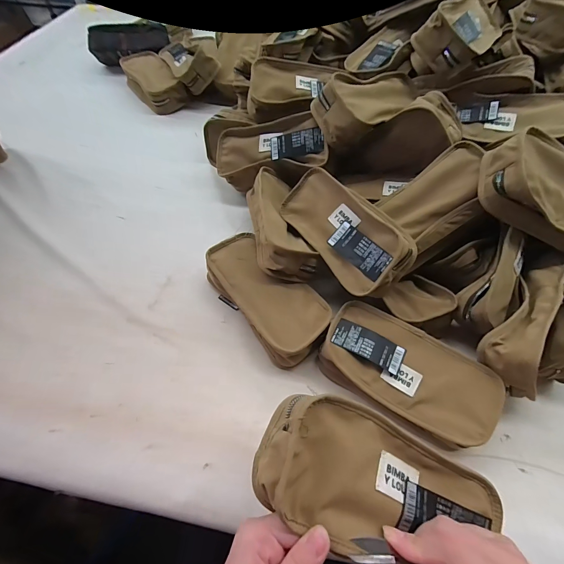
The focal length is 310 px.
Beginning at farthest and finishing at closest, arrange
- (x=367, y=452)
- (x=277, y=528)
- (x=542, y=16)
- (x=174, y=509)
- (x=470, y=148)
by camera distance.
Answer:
(x=542, y=16) > (x=470, y=148) > (x=174, y=509) > (x=367, y=452) > (x=277, y=528)

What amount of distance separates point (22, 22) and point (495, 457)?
2968mm

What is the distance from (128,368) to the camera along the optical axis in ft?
1.249

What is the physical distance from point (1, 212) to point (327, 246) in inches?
20.85

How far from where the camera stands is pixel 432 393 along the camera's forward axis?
0.335 meters

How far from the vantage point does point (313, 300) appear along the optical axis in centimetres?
39.2

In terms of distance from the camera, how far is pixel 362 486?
222 mm

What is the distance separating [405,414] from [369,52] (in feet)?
1.930

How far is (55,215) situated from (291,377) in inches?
18.03

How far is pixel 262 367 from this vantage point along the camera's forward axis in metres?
0.387

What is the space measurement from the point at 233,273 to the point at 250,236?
0.070m

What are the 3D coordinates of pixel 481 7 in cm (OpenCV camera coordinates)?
(32.9, -45.4, 51.5)

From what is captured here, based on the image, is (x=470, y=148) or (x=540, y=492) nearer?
(x=540, y=492)

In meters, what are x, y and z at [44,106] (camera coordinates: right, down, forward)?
(-0.541, -0.400, 0.710)

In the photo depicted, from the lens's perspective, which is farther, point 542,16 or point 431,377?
point 542,16

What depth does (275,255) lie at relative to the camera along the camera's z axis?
1.246ft

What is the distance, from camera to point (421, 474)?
0.798 ft

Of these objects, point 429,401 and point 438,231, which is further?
point 438,231

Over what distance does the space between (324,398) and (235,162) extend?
416 mm

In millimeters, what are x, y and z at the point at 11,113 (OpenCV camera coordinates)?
(-585, -364, 674)

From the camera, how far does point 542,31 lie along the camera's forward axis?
492 millimetres

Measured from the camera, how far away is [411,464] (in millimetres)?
243

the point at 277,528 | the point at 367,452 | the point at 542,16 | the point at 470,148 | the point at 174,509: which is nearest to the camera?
the point at 277,528
